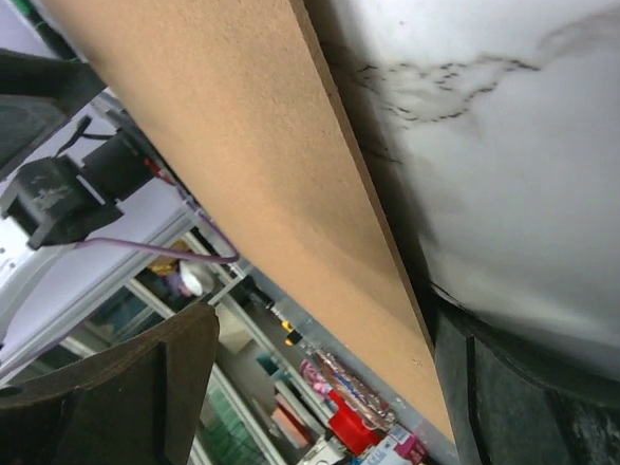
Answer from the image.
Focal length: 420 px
Q1. Along the approach direction, how far is the brown backing board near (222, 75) past the fingertips in mm?
A1. around 30 mm

Q2. Right or left: which way to slide the gripper toward the brown backing board?
A2. left

